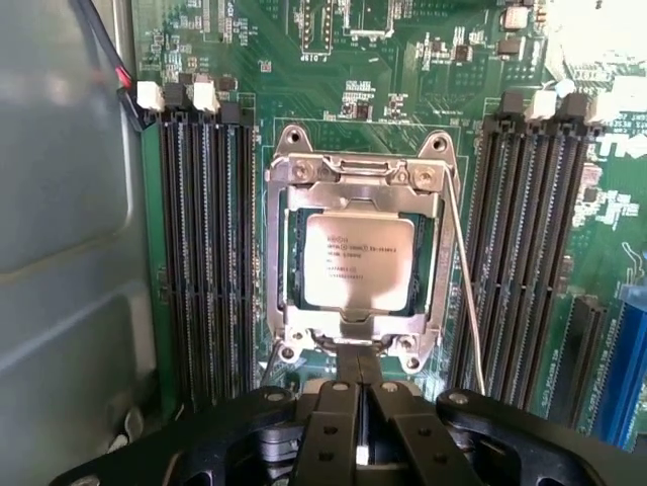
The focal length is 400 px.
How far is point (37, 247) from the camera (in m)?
0.117
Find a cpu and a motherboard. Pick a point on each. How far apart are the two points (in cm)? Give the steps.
Cpu: pixel (359, 261), depth ≈ 16.0 cm
Motherboard: pixel (404, 90), depth ≈ 15.0 cm
Difference in the image plane ≈ 6.7 cm
Depth difference = 16.0 - 15.0 = 1.0 cm
Straight-line distance = √(difference in the image plane² + depth difference²) = √(6.7² + 1.0²) = 6.8 cm
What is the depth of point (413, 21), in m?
0.144
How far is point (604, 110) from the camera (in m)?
0.130
